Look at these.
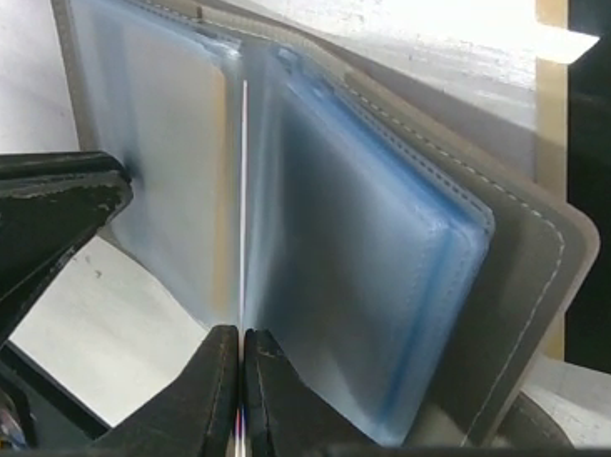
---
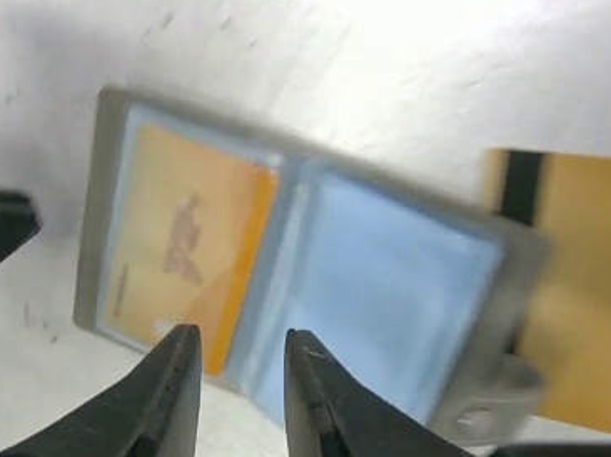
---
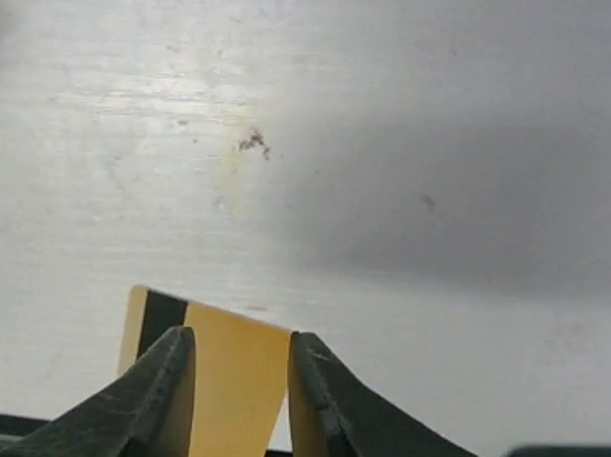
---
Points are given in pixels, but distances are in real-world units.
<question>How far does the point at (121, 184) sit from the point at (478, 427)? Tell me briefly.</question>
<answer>~12.8 cm</answer>
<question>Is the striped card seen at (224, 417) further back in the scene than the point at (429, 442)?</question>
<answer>yes</answer>
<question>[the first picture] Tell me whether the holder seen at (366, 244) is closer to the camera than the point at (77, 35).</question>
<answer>yes</answer>
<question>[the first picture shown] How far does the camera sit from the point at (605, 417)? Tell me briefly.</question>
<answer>Maybe 14.1 cm.</answer>
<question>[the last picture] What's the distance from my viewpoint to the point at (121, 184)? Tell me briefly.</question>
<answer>17.7 cm from the camera.</answer>
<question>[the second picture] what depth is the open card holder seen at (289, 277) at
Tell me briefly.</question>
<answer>Depth: 23.3 cm.</answer>
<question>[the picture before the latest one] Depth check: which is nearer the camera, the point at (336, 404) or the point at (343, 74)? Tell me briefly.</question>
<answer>Going with the point at (336, 404).</answer>
